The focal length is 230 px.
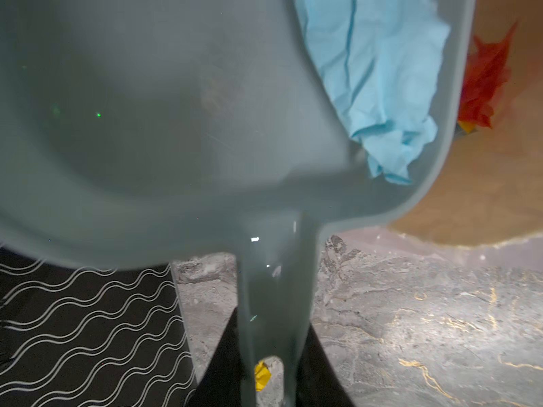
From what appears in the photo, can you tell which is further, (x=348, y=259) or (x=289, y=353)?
(x=348, y=259)

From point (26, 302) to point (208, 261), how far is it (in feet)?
0.94

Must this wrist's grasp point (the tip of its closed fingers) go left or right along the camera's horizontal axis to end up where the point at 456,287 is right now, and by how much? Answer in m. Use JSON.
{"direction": "right", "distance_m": 0.239}

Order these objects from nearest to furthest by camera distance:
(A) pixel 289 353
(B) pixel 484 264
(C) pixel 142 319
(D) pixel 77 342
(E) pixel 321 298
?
1. (A) pixel 289 353
2. (B) pixel 484 264
3. (E) pixel 321 298
4. (D) pixel 77 342
5. (C) pixel 142 319

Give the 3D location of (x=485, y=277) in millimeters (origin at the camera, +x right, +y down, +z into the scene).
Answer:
(263, 84, 285)

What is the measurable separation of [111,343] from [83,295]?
0.10m

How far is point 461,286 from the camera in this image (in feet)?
0.97

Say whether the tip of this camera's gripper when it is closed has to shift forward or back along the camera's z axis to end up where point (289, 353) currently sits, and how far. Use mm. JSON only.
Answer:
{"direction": "back", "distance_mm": 27}

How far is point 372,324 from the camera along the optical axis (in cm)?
34.9

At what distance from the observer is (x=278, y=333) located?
72 mm

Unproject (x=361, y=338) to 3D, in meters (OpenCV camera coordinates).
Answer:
(0.137, 0.192, 0.357)

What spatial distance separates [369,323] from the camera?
351mm

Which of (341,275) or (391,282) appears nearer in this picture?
(391,282)

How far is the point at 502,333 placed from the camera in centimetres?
28.2

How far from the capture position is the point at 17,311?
1.189 feet

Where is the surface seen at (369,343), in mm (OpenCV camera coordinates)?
(146, 195, 352)

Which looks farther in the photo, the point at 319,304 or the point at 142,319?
the point at 142,319

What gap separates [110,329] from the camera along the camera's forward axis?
0.46m

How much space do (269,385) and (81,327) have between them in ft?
1.70

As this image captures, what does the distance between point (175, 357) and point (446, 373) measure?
53.2 centimetres

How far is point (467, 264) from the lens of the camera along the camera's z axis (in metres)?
0.29

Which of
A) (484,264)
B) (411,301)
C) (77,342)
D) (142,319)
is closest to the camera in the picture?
(484,264)

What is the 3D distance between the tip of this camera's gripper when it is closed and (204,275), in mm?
435

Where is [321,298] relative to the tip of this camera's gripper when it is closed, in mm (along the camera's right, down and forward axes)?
(82, 98, 285)

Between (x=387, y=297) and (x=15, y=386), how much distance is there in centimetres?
55.0

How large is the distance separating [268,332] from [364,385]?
389 mm

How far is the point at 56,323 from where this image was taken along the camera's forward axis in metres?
0.40
